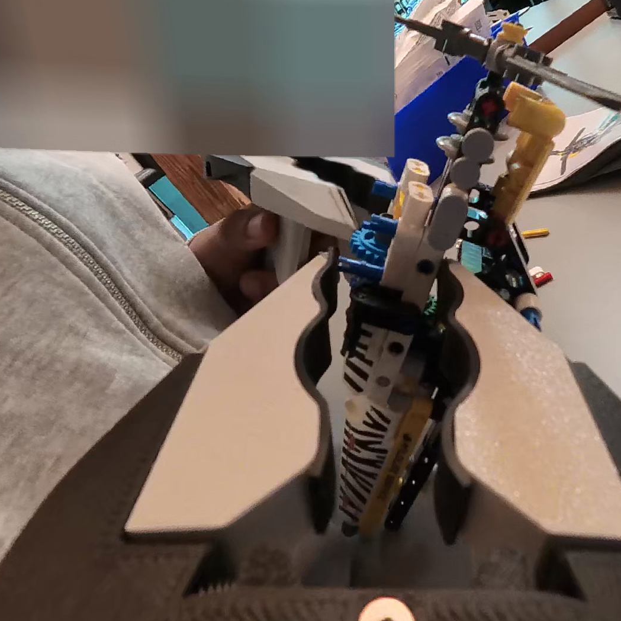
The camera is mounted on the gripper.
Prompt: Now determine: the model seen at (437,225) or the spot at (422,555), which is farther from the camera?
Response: the spot at (422,555)

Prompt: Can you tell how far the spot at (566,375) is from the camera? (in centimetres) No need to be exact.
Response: 8 centimeters

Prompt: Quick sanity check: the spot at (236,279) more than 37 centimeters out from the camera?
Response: no

